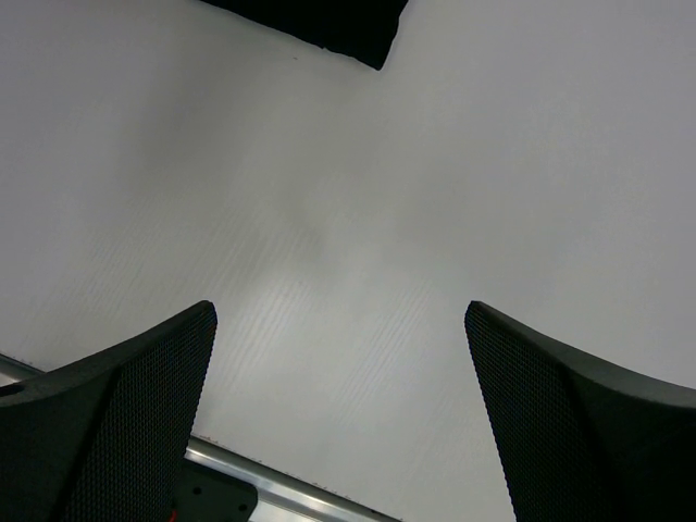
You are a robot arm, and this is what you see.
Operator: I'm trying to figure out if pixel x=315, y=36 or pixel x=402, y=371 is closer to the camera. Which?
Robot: pixel x=315, y=36
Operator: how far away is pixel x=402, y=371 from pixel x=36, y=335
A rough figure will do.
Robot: It comes to 28 centimetres.
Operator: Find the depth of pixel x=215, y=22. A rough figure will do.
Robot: About 30 centimetres.
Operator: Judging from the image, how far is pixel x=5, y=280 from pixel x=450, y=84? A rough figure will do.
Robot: Approximately 35 centimetres.
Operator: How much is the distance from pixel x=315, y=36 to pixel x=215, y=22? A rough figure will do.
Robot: The distance is about 8 centimetres.
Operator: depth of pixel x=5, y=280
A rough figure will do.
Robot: About 29 centimetres from the camera.
